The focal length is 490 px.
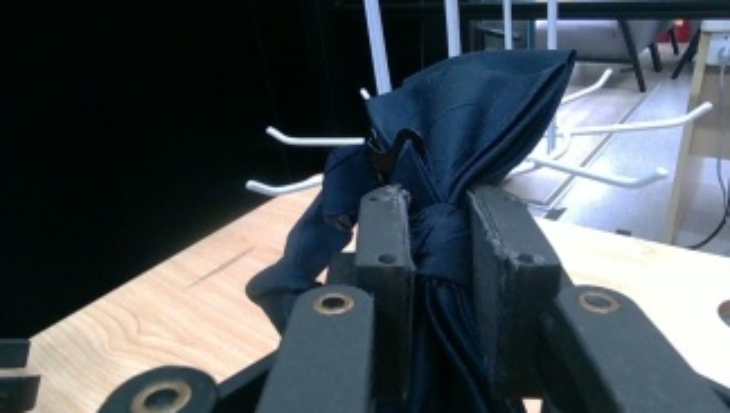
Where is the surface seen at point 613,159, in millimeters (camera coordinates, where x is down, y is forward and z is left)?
(-208, 2076, -1095)

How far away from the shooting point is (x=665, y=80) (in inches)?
115.27

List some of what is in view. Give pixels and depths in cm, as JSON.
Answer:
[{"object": "cloth", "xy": [463, 122], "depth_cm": 11.0}]

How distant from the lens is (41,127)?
98.7cm

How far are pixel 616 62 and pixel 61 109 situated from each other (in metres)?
2.883

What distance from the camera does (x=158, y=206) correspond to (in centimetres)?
120.3

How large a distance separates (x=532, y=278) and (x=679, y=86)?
3.356 metres

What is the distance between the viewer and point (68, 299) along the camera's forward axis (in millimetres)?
1089

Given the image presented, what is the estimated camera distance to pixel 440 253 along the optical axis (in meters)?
0.092

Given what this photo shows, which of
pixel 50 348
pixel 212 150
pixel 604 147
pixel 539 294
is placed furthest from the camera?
pixel 604 147

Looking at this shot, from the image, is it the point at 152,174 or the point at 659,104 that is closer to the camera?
the point at 152,174

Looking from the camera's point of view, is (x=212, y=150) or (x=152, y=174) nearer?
(x=152, y=174)

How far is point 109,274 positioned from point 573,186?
1.625 meters

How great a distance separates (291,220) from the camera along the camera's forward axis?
0.621 metres

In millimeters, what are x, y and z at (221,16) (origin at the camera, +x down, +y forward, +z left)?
(-475, 1246, 356)

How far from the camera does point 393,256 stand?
80mm

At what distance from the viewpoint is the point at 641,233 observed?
1.556 metres

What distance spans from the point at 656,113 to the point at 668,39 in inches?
53.13
